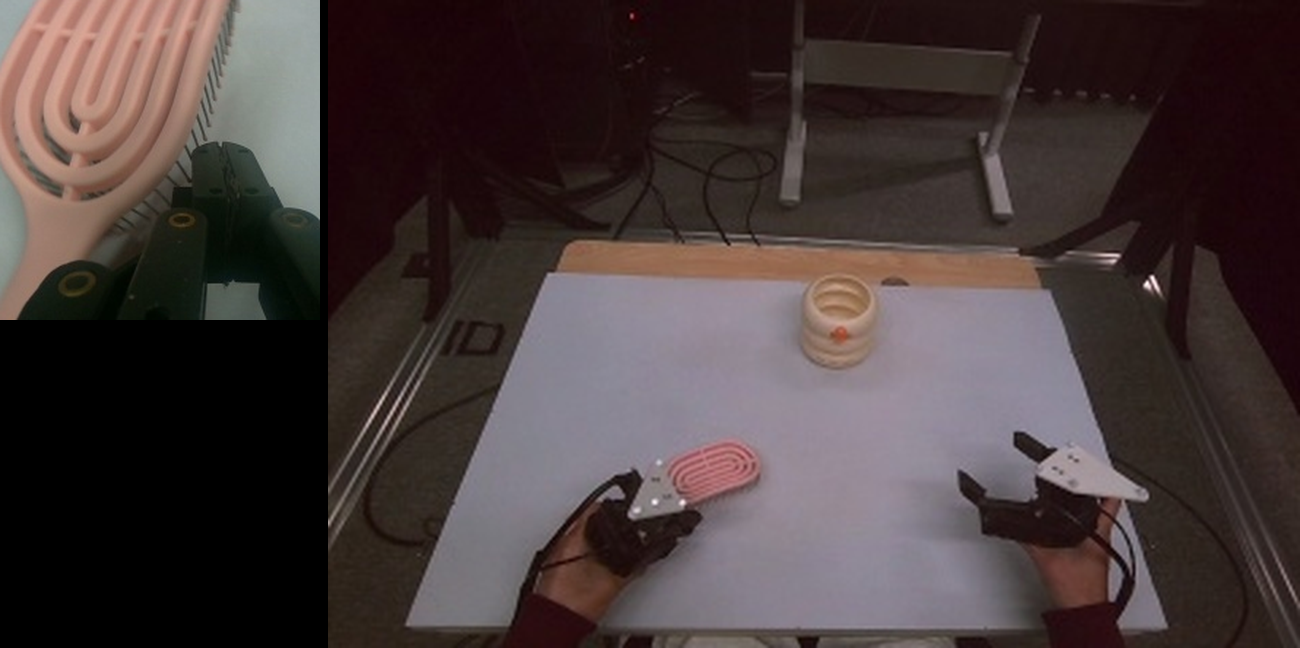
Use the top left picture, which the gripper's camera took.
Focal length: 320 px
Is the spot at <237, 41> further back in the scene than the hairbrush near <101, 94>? Yep
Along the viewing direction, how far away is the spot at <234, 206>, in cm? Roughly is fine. 8cm
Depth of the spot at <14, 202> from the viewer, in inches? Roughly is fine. 5in
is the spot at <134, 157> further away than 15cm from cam Nope
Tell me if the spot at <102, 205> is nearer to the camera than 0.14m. Yep
